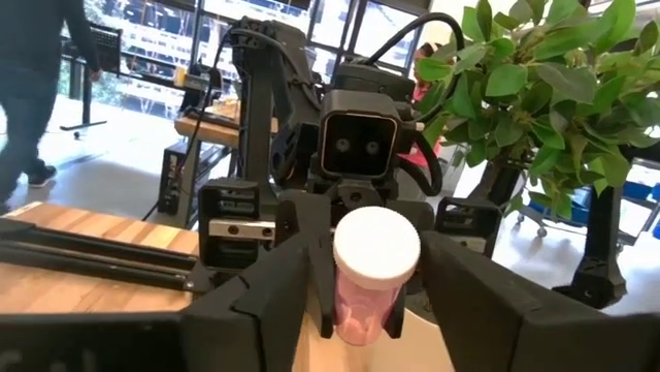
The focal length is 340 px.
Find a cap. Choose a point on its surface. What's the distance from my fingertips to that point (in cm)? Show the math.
Where the fingertips would meet: at (364, 247), depth ≈ 11.0 cm
Cap: at (376, 246), depth ≈ 9.7 cm
Ahead = object depth - fingertip depth = 9.7 - 11.0 = -1.3 cm
Right of the fingertips ≈ 0.3 cm
Down from the fingertips ≈ -0.3 cm
Total distance = sqrt(ahead^2 + right^2 + down^2) = sqrt((-1.3)^2 + 0.3^2 + (-0.3)^2) = 1.4 cm
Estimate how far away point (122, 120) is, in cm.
393.7
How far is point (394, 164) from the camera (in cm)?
21.7
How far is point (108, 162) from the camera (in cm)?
304.3
